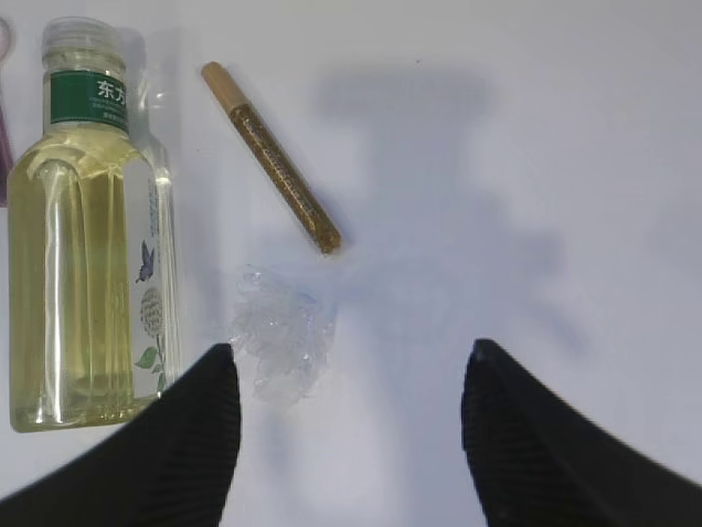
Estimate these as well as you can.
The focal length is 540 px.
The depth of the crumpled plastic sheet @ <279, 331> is 29.7 centimetres.
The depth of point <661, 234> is 28.9 centimetres.
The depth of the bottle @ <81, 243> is 25.2 centimetres.
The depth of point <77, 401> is 24.2 centimetres.
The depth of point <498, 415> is 9.7 centimetres.
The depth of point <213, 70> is 30.5 centimetres.
